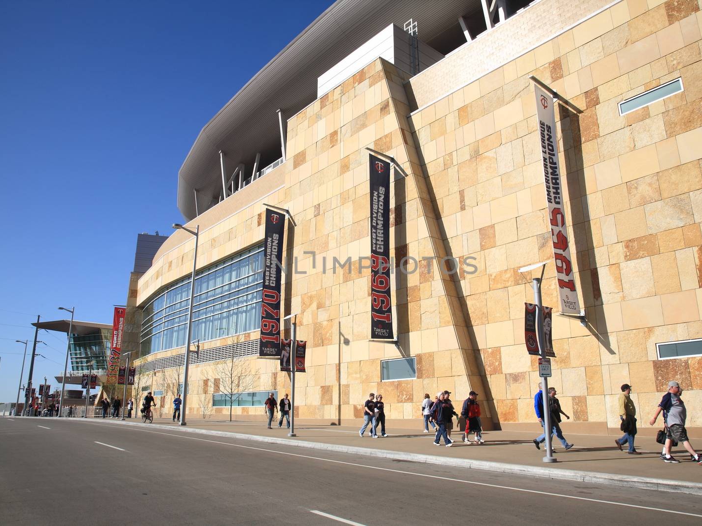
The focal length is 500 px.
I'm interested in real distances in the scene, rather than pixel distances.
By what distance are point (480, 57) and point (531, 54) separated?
2958 millimetres

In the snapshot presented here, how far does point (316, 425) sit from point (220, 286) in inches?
772

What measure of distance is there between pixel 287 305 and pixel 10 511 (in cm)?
2521

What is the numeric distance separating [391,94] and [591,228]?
13.5m

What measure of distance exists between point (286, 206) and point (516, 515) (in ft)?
95.2

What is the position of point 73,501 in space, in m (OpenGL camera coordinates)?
(-4.34, -3.74, -7.97)

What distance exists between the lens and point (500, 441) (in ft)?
54.8

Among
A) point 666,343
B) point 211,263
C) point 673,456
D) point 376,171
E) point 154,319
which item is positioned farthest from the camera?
point 154,319

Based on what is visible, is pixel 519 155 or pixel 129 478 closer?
pixel 129 478

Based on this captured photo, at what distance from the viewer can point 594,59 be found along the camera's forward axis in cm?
1978

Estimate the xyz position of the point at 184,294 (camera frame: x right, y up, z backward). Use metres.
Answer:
(-16.37, -3.10, -49.78)

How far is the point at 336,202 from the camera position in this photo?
2985 centimetres

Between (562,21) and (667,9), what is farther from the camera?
(562,21)

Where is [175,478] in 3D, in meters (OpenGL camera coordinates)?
(-3.45, -4.25, -10.00)

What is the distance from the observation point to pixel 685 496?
27.0 ft

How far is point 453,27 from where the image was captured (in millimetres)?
34881

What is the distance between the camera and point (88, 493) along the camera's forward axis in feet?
28.1

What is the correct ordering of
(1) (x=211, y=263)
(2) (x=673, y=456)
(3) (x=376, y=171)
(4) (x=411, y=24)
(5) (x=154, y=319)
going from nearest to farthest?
(2) (x=673, y=456)
(3) (x=376, y=171)
(4) (x=411, y=24)
(1) (x=211, y=263)
(5) (x=154, y=319)

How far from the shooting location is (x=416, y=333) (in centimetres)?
2386

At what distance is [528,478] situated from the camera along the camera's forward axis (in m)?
10.3

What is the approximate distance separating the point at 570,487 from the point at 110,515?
304 inches

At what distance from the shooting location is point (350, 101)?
1192 inches

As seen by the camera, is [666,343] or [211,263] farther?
[211,263]
